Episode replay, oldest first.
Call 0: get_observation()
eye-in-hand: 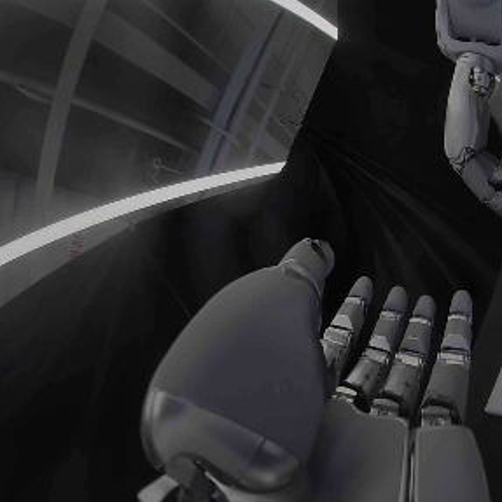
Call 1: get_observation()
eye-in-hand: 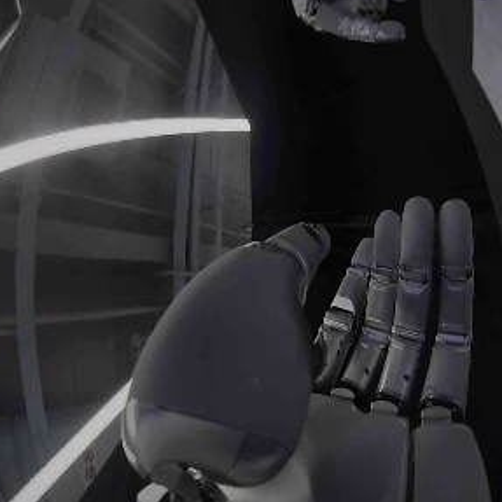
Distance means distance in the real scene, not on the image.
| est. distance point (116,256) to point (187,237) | 0.9 m |
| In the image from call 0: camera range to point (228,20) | 2.1 m |
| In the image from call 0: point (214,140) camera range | 2.7 m |
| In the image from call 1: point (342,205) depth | 1.3 m |
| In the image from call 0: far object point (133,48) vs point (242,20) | point (242,20) |
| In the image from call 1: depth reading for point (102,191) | 2.0 m |
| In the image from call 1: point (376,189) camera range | 1.1 m |
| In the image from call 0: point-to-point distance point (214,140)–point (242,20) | 1.2 m |
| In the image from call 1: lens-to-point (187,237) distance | 2.8 m |
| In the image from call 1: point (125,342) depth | 2.3 m |
